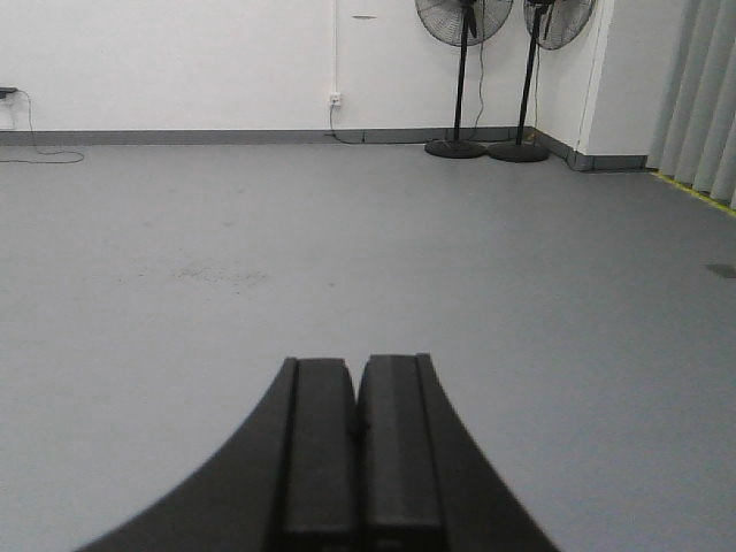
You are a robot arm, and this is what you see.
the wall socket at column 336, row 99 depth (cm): 373.5
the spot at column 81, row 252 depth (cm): 228.1
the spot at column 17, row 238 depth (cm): 239.7
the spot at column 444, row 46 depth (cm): 369.8
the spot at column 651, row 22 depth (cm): 302.8
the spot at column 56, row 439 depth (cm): 136.4
